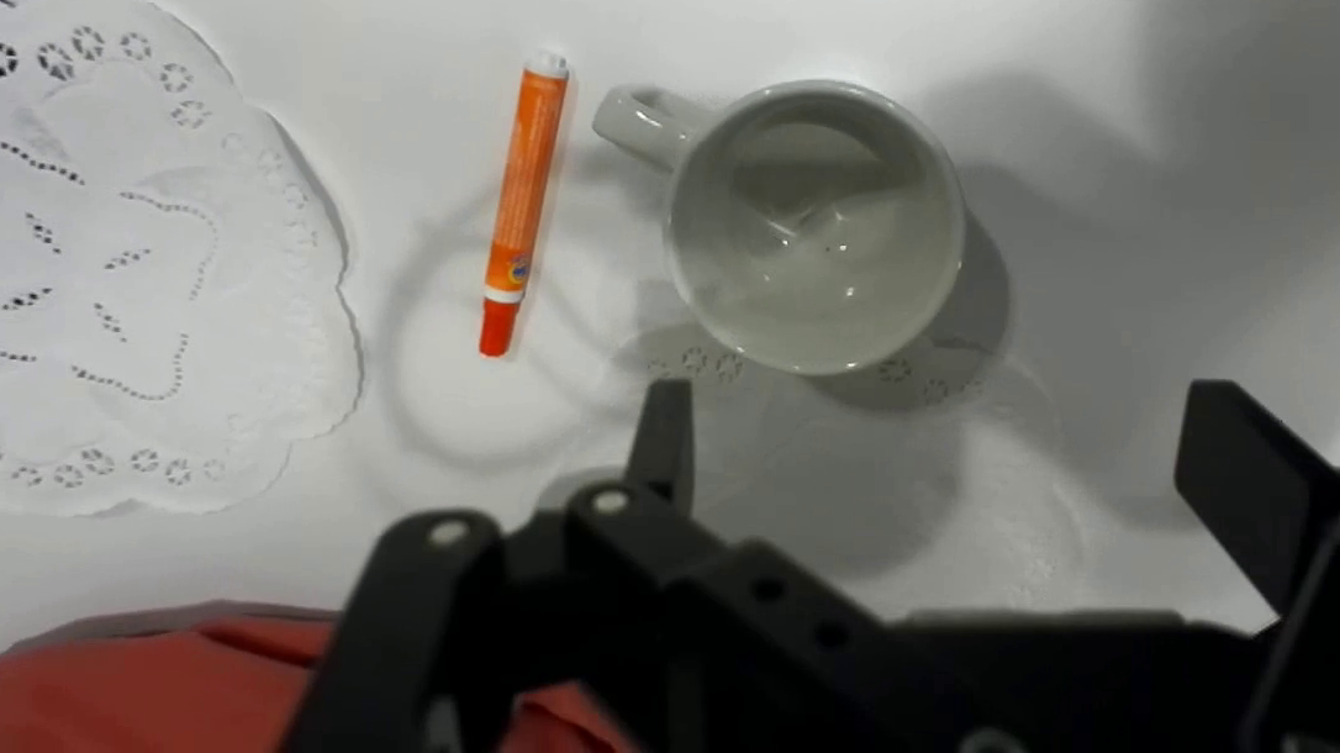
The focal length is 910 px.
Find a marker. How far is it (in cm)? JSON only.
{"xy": [544, 78], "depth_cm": 35.2}
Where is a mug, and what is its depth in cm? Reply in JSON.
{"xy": [813, 224], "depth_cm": 37.0}
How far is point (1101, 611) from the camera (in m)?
0.432
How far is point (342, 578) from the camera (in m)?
0.462
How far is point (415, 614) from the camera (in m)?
0.094
